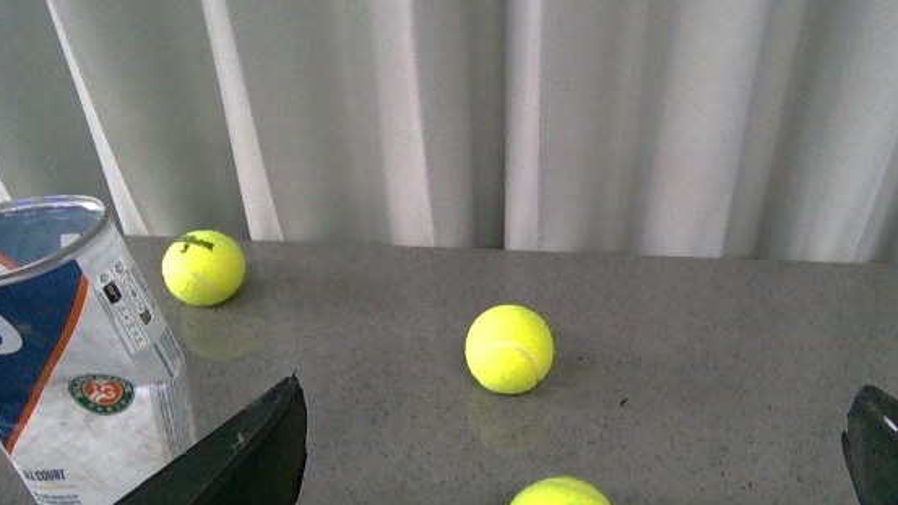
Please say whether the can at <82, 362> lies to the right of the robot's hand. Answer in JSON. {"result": false}
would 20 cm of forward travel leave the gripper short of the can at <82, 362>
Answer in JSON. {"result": false}
